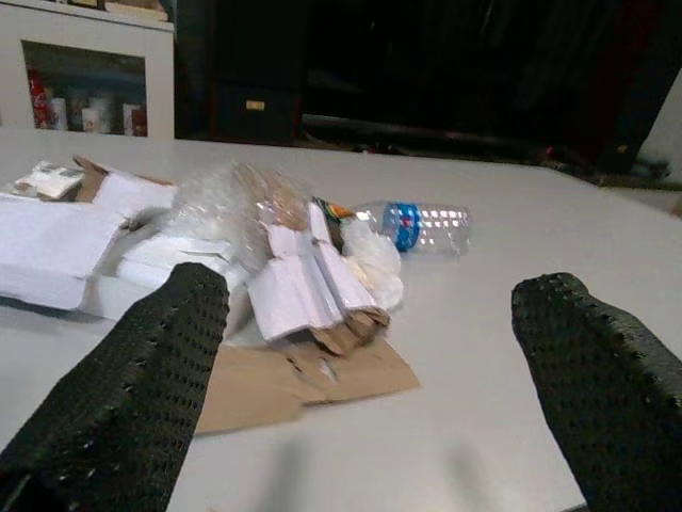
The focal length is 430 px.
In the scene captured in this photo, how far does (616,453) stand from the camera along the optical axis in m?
0.07

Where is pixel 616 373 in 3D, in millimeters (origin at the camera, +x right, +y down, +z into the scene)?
(44, 20, 68)

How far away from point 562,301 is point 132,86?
1145 millimetres

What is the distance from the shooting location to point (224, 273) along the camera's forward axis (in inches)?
11.59

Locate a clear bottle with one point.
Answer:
(420,226)

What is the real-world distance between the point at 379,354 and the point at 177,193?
0.696 feet

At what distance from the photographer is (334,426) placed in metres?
0.22

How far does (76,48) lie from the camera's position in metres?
0.93

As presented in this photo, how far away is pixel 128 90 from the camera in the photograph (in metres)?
1.02

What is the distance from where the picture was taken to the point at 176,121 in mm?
1088

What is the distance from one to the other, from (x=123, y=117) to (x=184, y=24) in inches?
10.81

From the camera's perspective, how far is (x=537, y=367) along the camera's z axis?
0.09m

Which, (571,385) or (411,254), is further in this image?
(411,254)

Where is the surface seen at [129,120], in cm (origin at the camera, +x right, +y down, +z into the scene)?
(-52.0, -32.5, 107.3)

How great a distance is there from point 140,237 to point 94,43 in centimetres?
85.7

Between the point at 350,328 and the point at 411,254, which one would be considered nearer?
the point at 350,328

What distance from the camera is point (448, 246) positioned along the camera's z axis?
448 millimetres

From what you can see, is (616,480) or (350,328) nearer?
(616,480)
